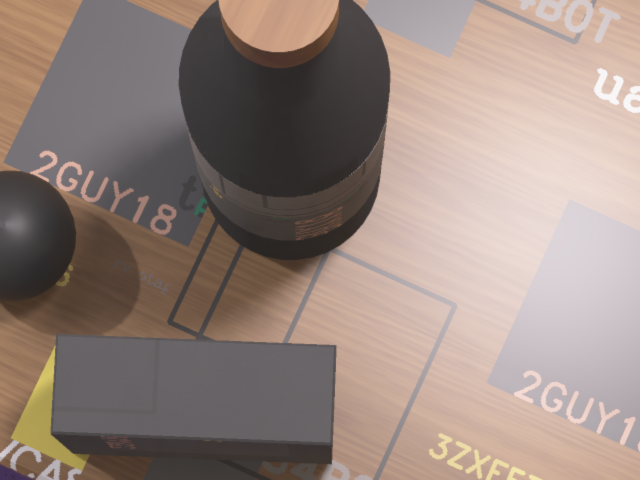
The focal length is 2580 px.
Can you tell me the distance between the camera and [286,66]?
652 millimetres

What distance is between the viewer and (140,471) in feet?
2.788

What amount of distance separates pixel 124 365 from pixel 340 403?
0.098m

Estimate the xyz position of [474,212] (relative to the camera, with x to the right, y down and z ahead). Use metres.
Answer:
(0.052, -0.009, 0.864)

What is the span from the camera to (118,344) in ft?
2.569

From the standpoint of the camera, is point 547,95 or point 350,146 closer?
point 350,146

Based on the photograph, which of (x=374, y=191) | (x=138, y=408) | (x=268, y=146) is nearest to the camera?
(x=268, y=146)

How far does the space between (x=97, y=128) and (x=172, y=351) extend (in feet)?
0.380

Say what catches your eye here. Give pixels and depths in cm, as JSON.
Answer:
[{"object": "bottle", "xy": [287, 120], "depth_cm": 69.6}]

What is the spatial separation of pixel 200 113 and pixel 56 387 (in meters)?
0.112

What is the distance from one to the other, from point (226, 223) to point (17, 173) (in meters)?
0.069

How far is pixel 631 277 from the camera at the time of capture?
33.87 inches

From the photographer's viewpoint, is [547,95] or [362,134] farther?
[547,95]

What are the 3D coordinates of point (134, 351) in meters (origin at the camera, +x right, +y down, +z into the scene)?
(-0.056, 0.034, 0.783)

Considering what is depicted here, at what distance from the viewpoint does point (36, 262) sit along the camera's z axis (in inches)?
32.46

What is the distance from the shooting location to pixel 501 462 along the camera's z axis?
85.0cm

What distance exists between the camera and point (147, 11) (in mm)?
876

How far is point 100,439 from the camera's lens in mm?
791
